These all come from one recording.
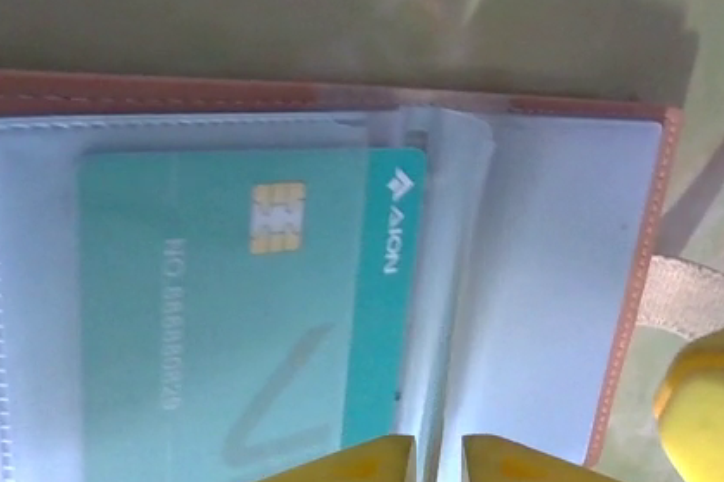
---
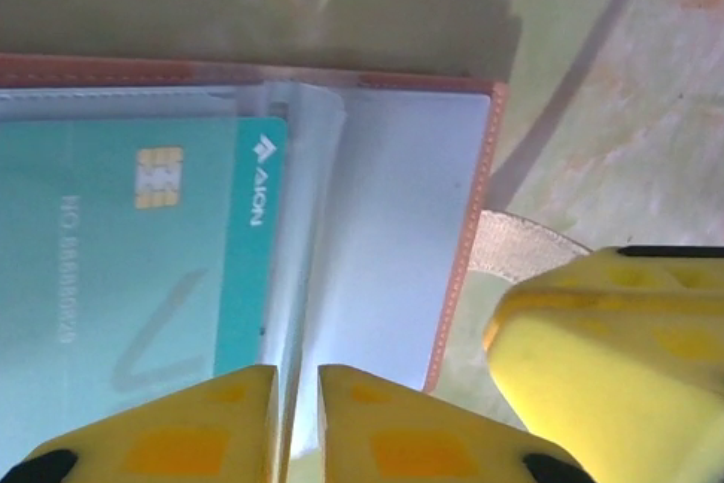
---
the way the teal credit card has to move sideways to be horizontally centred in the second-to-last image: right.
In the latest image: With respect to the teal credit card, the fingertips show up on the right side of the frame.
